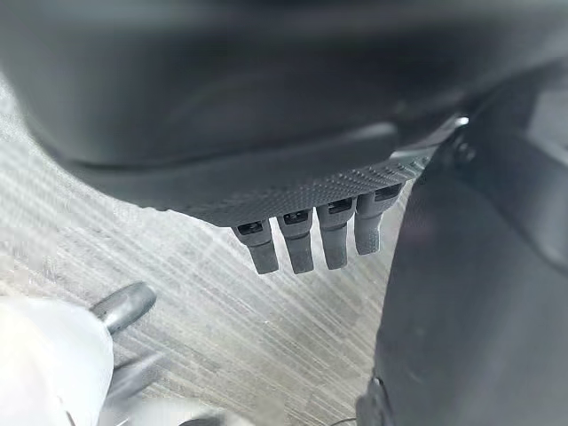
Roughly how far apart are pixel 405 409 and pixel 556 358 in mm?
39

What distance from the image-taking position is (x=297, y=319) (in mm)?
778

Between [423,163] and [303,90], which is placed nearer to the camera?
[303,90]

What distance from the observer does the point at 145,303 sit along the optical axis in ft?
1.853

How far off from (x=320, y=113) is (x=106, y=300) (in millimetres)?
653

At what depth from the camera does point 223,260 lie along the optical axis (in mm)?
644

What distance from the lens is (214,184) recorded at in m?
0.061

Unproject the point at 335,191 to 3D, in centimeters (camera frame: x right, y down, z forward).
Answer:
(1.2, -1.0, 7.9)

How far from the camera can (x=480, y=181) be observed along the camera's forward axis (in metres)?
0.054

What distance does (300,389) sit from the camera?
0.843m

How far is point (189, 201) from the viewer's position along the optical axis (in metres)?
0.066

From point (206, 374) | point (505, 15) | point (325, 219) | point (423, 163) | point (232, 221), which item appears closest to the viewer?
point (505, 15)

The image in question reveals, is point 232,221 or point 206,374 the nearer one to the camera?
point 232,221

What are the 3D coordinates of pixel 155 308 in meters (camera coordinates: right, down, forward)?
(-0.304, 0.183, 0.581)

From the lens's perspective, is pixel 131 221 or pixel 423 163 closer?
pixel 423 163

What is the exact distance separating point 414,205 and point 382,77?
0.112 ft

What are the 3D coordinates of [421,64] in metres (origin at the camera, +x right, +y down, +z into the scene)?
(0.022, -0.028, 0.047)

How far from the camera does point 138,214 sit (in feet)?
1.810

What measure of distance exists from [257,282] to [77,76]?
0.678m

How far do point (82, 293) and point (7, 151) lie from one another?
28.3cm

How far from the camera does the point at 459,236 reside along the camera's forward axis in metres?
0.057

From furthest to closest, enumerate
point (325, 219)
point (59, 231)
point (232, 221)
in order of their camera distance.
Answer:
point (59, 231)
point (325, 219)
point (232, 221)
